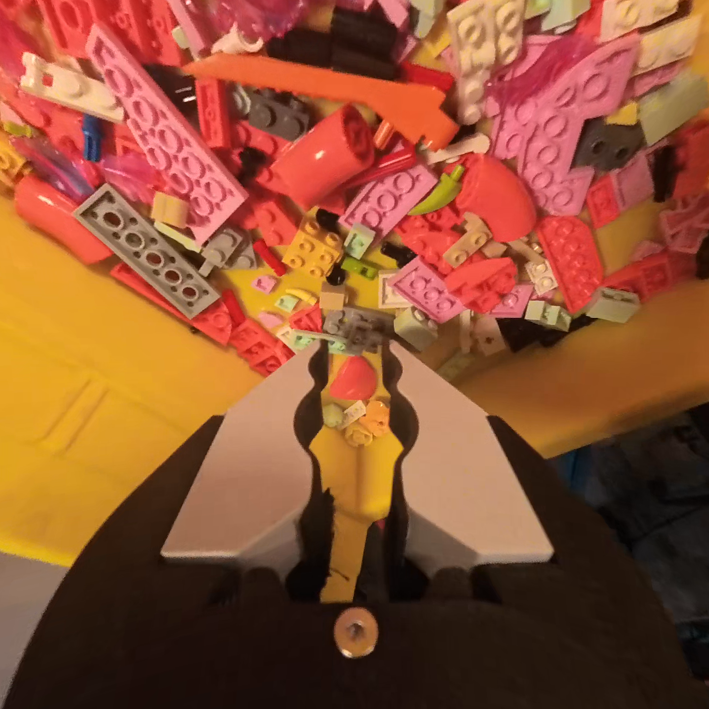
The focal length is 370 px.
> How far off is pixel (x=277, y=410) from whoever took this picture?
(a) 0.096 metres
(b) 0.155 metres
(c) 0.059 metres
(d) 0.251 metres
a
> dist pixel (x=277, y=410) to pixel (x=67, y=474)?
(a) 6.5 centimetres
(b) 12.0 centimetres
a
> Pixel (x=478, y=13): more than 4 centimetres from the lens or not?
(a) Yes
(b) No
a
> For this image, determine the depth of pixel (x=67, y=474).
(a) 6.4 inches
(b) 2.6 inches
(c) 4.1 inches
c
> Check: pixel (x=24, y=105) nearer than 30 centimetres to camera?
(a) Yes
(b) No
a
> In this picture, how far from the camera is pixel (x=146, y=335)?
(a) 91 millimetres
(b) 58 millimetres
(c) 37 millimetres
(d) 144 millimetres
d
